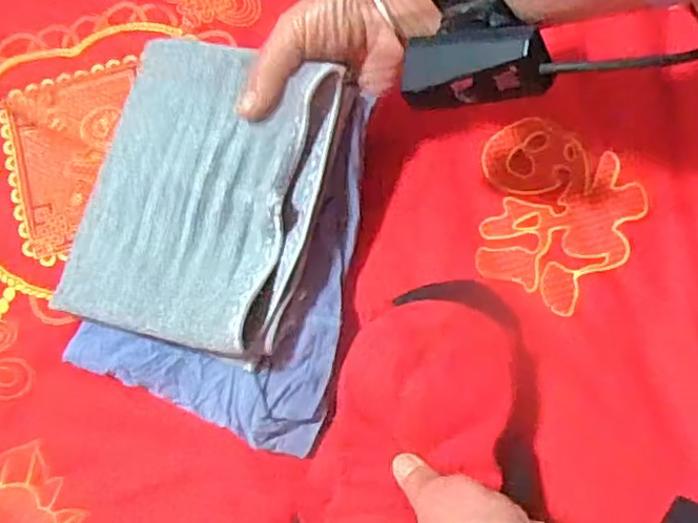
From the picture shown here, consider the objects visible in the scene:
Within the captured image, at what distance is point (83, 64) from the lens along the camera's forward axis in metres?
0.474

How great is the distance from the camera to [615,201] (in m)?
0.434

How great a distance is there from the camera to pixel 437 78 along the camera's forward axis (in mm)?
332

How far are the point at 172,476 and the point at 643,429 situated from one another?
26.6 centimetres

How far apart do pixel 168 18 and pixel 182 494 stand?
315 millimetres

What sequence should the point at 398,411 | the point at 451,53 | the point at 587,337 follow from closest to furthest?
1. the point at 451,53
2. the point at 398,411
3. the point at 587,337

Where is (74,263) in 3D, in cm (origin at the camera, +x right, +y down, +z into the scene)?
(-15.6, 0.1, 39.4)

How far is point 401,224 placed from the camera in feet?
1.410

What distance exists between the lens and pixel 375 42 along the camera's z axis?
1.228 feet

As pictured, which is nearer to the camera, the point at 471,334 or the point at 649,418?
the point at 471,334

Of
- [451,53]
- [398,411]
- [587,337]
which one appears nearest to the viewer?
[451,53]

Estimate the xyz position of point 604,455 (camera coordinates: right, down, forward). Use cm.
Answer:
(14.5, 11.0, 39.4)

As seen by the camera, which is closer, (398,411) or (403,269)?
(398,411)

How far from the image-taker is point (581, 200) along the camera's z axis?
0.435m

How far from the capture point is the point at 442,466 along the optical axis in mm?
371

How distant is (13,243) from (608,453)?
37.4 cm

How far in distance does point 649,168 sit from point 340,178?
198 mm

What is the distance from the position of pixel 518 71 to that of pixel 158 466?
10.97 inches

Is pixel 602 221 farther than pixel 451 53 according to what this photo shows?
Yes

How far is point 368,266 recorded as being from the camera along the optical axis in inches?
16.38

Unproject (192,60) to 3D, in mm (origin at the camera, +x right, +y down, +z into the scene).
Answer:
(-90, -115, 398)

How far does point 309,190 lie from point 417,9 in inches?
4.32

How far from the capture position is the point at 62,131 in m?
0.451
